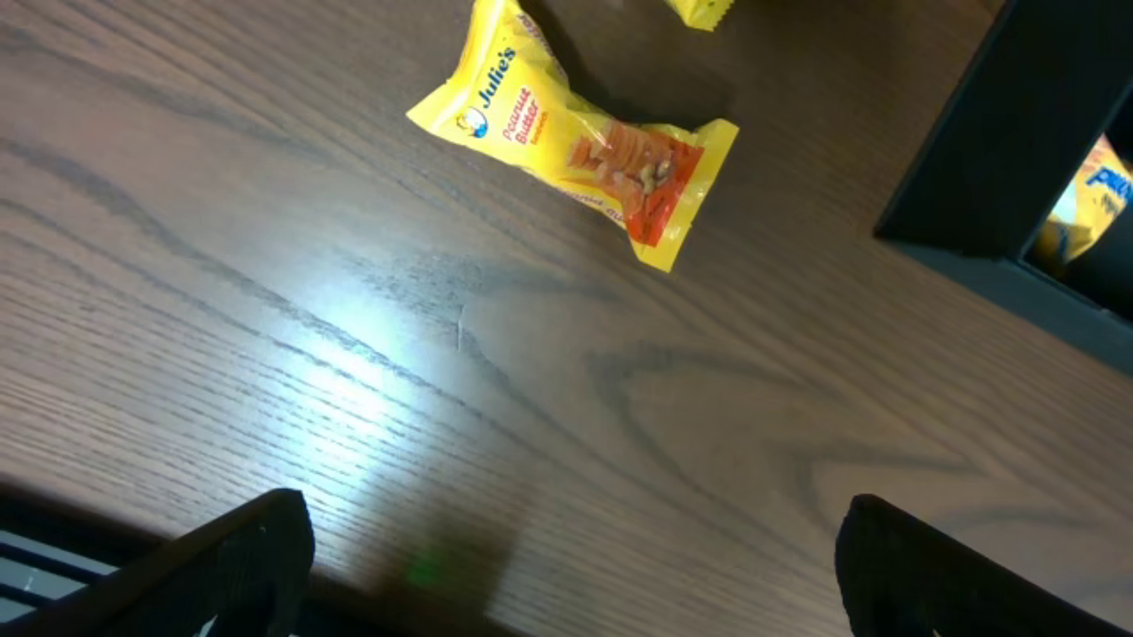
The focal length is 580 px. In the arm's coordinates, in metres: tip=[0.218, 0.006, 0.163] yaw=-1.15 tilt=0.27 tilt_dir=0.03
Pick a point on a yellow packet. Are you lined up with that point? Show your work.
Yellow packet: at (639, 170)
Where the gripper would land: (528, 316)
Error right in the picture ≈ 0.042 m
Error up in the picture ≈ 0.064 m
Picture right, in the arm's axes = (cos(yaw), sin(yaw)) = (cos(-1.15), sin(-1.15)) = (0.408, -0.913)
Picture up, in the arm's axes = (-sin(yaw), cos(yaw)) = (0.913, 0.408)
Move = error right × picture right + error up × picture up = 0.042 × (0.408, -0.913) + 0.064 × (0.913, 0.408) = (0.076, -0.012) m
Target = tip + move = (0.218, 0.006) + (0.076, -0.012) = (0.294, -0.006) m
Length of the move = √(0.076² + (-0.012)²) = 0.077 m
Lined up (within 0.02 m)? 0.077 ≥ 0.02, so no
